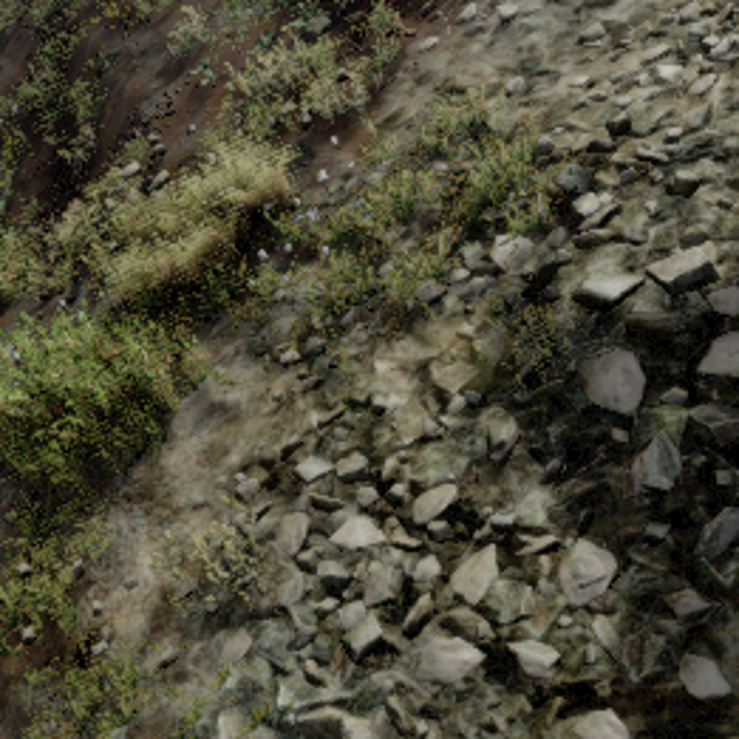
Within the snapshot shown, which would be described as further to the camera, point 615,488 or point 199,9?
point 199,9

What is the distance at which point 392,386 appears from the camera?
351 cm

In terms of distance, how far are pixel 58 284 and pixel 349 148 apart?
233 cm

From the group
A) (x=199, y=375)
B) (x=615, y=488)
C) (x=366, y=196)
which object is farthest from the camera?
(x=366, y=196)

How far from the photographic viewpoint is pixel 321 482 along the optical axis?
10.9 ft

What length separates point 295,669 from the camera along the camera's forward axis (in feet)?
9.37

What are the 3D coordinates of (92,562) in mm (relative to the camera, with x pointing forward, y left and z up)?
(3485, 1110, -773)

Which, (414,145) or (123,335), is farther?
(414,145)

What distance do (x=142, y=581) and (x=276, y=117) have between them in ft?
9.39

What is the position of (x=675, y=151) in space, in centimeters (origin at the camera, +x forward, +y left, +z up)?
(373, -119, 84)

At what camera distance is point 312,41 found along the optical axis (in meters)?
5.48

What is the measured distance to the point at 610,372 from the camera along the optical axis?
10.2ft

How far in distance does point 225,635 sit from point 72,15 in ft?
21.8

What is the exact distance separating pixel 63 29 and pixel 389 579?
7051 mm

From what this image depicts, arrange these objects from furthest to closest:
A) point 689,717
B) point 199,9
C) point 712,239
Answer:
1. point 199,9
2. point 712,239
3. point 689,717

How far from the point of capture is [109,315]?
4.63m

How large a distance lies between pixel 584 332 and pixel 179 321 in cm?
187

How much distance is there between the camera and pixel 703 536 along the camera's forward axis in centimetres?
260

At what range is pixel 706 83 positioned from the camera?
3.90 metres

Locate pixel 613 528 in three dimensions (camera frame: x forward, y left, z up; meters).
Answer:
(2.76, -0.73, -0.49)

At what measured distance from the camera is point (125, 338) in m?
4.18

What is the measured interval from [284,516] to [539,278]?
4.30 feet

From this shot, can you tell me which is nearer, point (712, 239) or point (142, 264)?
point (712, 239)
